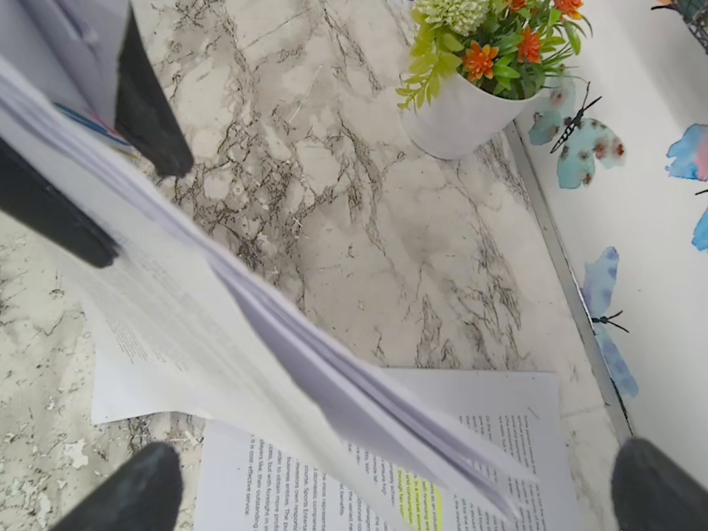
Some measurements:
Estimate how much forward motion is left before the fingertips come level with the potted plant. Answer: Roughly 35.5 cm.
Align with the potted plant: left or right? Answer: Right.
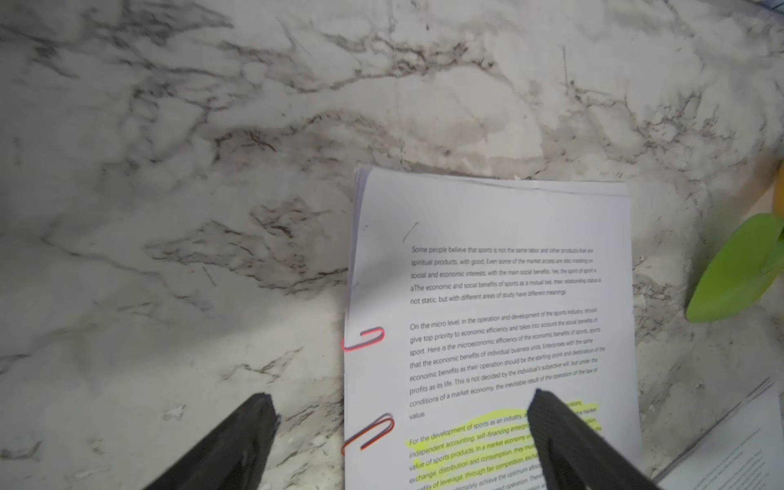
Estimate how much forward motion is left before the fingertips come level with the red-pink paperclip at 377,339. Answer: Roughly 4.5 cm.
